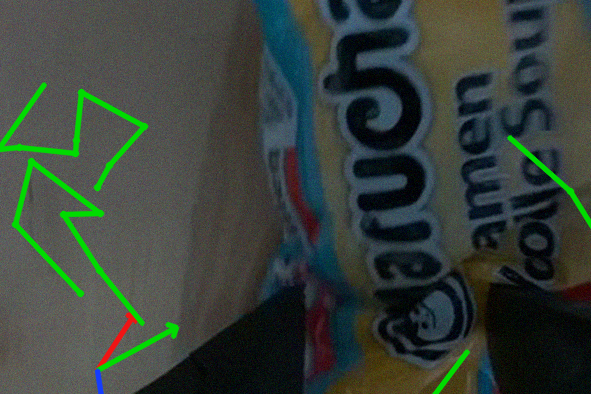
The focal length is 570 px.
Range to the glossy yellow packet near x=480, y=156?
9.6 cm.
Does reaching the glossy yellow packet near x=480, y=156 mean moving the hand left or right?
Right.
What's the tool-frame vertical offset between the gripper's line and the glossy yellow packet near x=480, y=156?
3.1 cm up.
